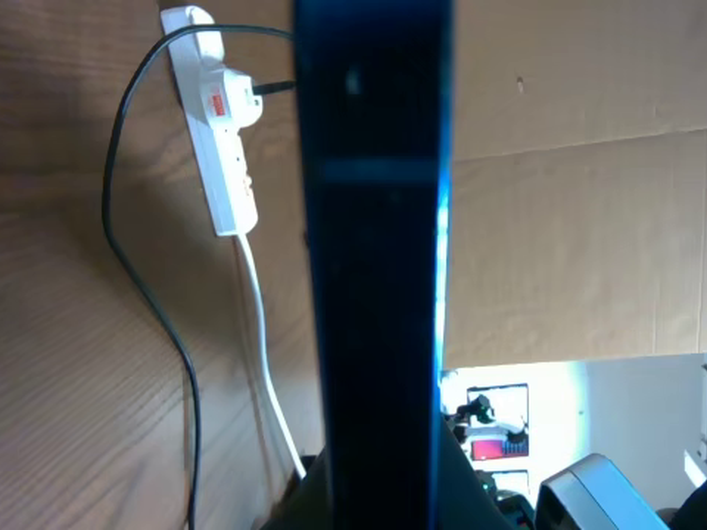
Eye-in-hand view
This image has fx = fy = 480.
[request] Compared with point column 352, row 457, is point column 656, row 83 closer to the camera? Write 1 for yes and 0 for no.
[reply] 0
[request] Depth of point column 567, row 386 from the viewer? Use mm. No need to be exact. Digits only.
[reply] 3144
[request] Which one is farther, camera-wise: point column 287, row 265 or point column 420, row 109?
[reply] point column 287, row 265
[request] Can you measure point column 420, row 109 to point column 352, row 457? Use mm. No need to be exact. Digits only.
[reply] 43
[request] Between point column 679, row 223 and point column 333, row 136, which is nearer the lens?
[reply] point column 333, row 136
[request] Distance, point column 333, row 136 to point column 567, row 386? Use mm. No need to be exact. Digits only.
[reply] 3529
